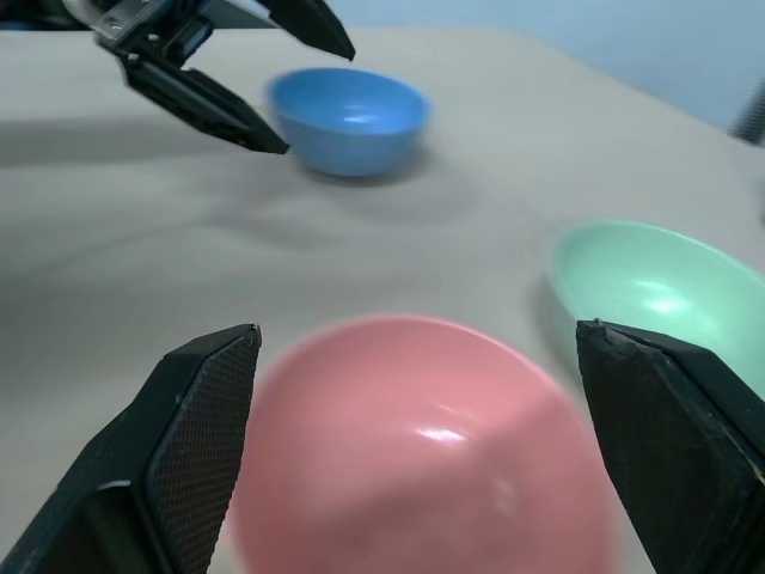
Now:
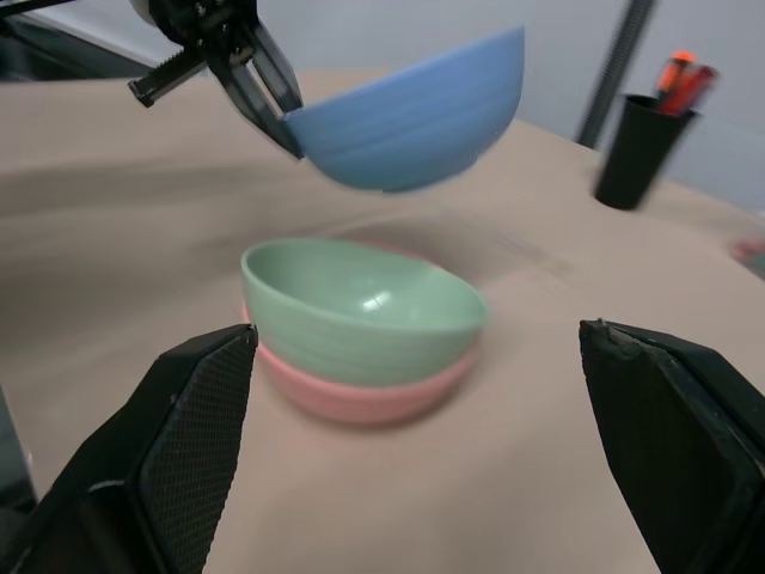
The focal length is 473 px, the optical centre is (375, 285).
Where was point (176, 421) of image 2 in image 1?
on the gripper
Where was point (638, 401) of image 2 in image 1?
on the gripper
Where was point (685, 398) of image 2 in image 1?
on the gripper
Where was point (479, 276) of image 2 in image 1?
hidden
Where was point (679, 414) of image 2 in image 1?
on the gripper
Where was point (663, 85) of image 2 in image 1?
out of view
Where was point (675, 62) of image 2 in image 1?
out of view
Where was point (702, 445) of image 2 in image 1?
on the gripper
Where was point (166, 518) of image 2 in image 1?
on the gripper
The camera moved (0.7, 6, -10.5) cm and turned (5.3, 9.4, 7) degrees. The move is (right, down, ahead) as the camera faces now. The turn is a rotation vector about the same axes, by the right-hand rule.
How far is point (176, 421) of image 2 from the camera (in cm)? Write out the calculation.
In image 1: it moves with the camera, so can't triangulate
Depth ≈ 6.3 cm
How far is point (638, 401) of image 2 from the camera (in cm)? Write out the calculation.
In image 1: it moves with the camera, so can't triangulate
Depth ≈ 7.6 cm
